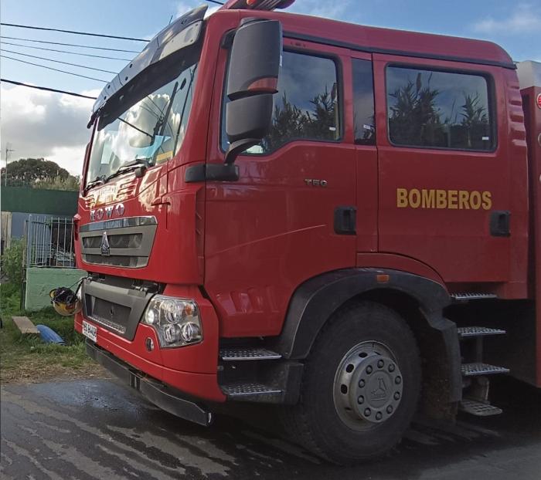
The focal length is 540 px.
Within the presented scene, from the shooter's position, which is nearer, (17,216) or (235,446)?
(235,446)

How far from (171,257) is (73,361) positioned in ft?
12.1

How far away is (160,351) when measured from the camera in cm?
332

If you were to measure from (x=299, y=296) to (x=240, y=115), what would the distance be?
119cm

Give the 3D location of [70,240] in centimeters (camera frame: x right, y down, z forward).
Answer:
(-365, 1, 990)

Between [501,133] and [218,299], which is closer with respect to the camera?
[218,299]

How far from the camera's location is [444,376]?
12.6 ft

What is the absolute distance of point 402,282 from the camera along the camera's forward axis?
3664 millimetres

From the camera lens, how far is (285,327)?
11.2ft

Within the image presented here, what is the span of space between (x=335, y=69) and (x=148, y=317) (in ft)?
6.82

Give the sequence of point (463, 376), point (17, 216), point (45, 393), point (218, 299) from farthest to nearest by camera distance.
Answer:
point (17, 216) > point (45, 393) > point (463, 376) > point (218, 299)

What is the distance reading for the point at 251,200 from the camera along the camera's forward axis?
3387mm

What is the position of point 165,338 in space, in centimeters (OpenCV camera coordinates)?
(-64, 60, 330)

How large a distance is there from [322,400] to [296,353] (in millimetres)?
392

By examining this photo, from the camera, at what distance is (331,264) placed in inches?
142

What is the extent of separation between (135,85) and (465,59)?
254 cm

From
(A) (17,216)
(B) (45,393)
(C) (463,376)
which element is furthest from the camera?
(A) (17,216)

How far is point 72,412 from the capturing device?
4707 millimetres

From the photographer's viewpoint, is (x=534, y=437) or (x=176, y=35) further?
(x=534, y=437)

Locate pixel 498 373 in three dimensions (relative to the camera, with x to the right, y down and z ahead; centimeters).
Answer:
(175, 102, 414)

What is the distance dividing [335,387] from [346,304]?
0.55 meters

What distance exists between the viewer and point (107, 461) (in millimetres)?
3686

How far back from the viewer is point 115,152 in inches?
178
